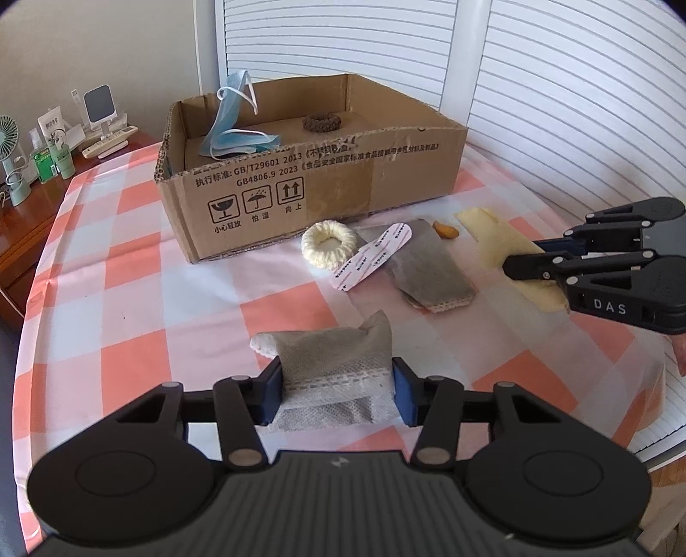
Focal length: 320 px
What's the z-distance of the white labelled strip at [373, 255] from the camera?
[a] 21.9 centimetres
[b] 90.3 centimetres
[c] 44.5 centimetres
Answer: [a] 21.9 centimetres
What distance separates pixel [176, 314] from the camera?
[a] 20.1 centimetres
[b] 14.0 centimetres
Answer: [a] 20.1 centimetres
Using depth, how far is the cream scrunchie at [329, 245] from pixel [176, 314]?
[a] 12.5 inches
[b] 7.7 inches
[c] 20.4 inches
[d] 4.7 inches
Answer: [d] 4.7 inches
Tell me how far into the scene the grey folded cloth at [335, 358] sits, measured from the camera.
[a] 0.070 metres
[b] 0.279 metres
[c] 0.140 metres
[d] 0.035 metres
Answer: [c] 0.140 metres
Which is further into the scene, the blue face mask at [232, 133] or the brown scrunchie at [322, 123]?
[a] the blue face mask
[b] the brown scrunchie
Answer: [b] the brown scrunchie
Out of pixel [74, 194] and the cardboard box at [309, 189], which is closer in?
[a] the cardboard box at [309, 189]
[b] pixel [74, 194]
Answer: [a] the cardboard box at [309, 189]
